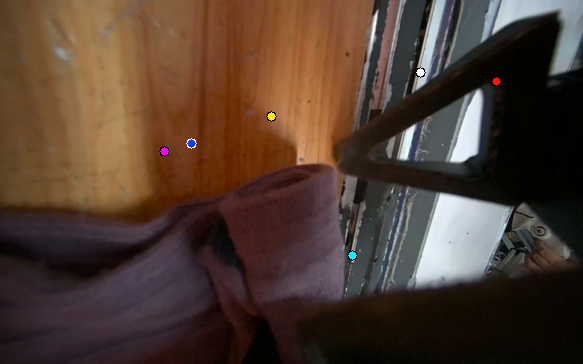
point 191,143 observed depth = 6.4 cm.
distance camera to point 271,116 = 7.5 cm.
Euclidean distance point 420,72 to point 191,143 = 13.2 cm.
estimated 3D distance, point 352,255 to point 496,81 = 11.0 cm.
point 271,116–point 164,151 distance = 3.6 cm.
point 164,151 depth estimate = 6.1 cm.
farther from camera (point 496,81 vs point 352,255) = Point 352,255.
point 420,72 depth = 12.0 cm.
